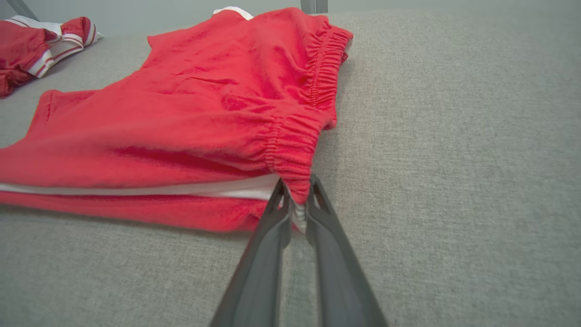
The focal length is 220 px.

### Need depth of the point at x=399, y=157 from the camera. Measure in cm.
13.8 centimeters

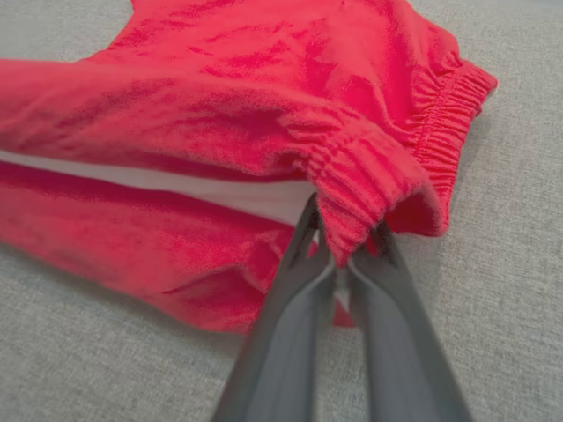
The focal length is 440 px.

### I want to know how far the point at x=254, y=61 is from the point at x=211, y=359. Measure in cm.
15.9 centimeters

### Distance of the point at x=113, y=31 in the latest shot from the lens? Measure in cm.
29.5 centimeters

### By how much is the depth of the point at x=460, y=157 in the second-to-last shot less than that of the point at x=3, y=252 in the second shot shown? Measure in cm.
6.0 centimeters

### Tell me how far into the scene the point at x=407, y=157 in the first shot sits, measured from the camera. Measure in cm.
13.7 centimeters

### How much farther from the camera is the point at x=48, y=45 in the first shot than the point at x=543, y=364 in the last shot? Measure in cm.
15.6 centimeters

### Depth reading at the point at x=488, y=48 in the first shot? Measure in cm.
20.0 centimeters

